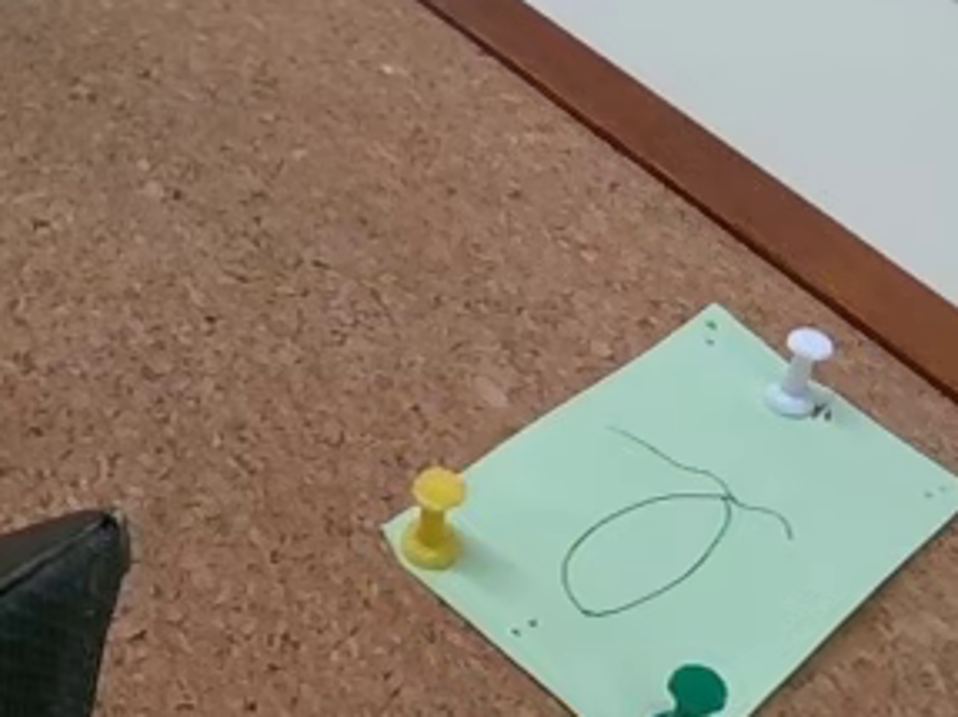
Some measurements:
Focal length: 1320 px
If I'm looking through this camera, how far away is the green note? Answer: 0.178 meters
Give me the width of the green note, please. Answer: 0.049 meters
